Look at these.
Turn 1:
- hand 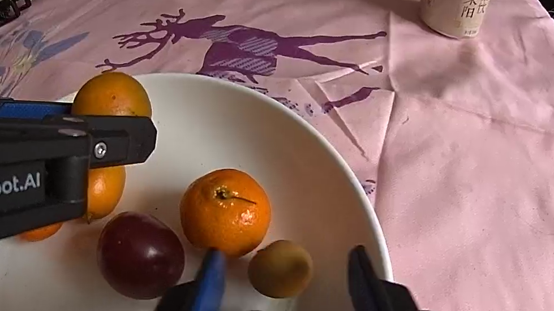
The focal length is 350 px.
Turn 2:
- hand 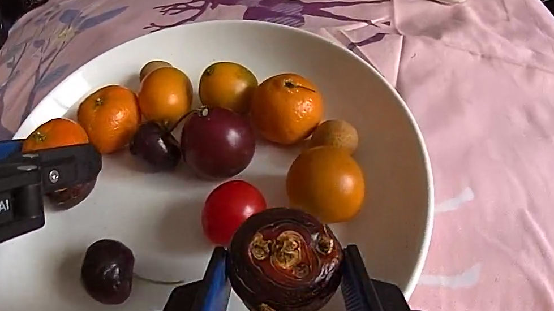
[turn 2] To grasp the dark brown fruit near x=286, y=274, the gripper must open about 38 millimetres.
